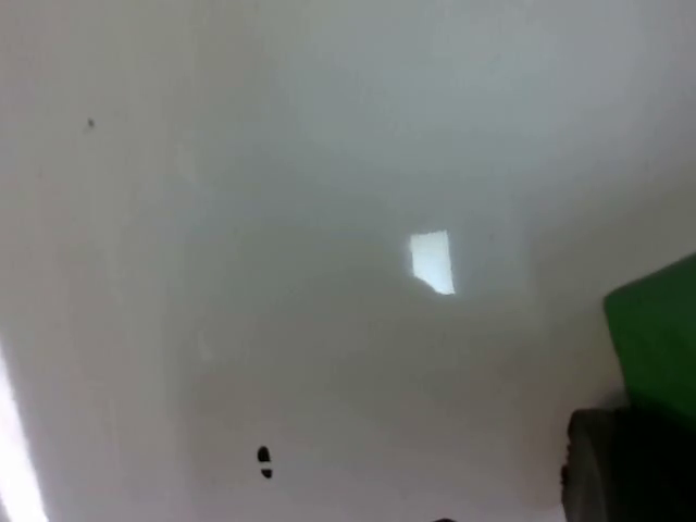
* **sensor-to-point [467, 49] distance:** 0.12 meters
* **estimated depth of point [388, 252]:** 0.12 meters
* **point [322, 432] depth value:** 0.12 meters
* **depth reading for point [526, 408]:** 0.12 meters
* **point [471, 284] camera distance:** 0.12 meters
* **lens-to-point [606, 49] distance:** 0.12 meters
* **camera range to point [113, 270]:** 0.11 meters
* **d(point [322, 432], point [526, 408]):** 0.04 meters
